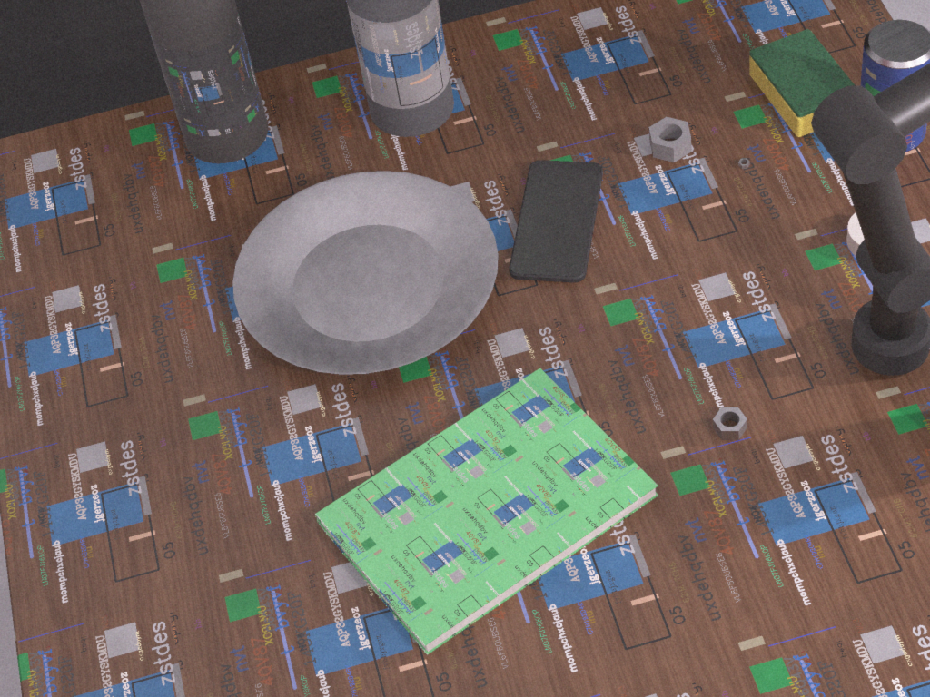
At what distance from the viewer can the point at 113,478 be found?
1.681 metres

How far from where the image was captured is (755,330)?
5.596 ft

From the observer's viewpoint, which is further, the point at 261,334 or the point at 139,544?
the point at 261,334

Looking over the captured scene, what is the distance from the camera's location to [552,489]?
5.260 ft

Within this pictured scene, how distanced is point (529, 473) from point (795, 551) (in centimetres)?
23.6

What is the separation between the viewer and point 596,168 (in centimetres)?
184.3

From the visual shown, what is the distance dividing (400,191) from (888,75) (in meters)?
0.479

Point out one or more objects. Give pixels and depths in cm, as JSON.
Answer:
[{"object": "sponge", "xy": [796, 77], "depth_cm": 185.4}, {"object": "book", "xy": [485, 508], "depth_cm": 159.9}]

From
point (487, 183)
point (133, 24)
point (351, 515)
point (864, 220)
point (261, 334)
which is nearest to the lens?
point (864, 220)

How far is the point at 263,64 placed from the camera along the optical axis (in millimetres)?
2375

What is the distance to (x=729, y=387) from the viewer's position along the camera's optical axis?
1.669m

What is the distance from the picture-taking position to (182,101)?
185.7cm

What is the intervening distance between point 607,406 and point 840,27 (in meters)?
0.538

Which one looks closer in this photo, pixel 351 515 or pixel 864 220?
pixel 864 220

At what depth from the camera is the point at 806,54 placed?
187.3 centimetres

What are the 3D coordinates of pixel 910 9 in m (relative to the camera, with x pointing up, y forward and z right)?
(0.547, 3.012, 0.718)

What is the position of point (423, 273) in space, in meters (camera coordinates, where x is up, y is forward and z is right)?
(0.072, 1.787, -0.040)

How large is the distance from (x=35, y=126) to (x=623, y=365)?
996 millimetres
